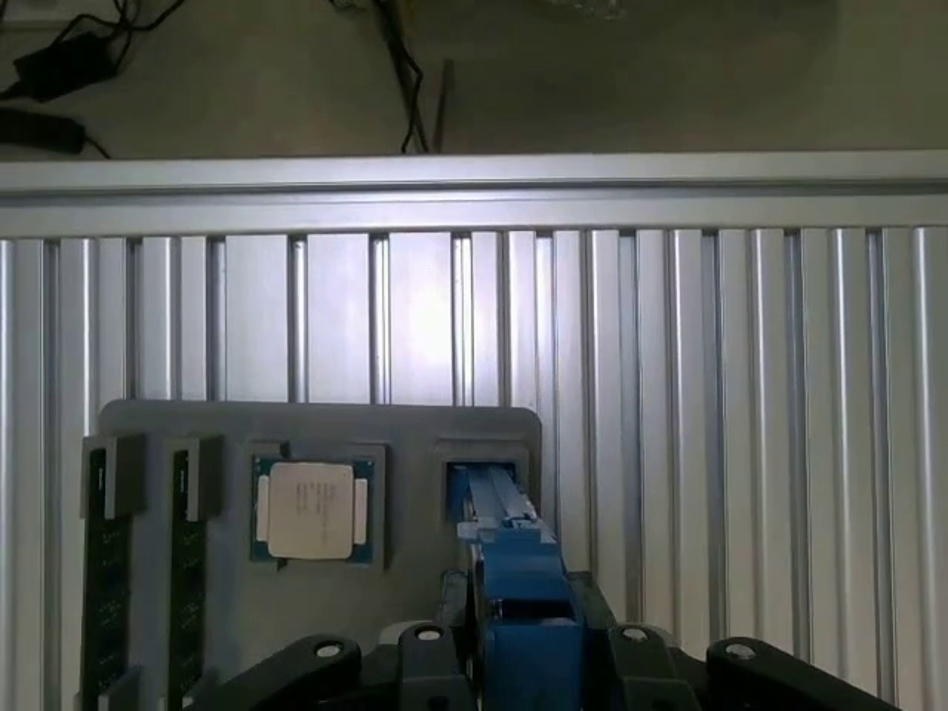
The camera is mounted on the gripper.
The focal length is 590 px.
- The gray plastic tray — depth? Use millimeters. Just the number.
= 265
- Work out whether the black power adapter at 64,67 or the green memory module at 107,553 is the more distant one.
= black power adapter
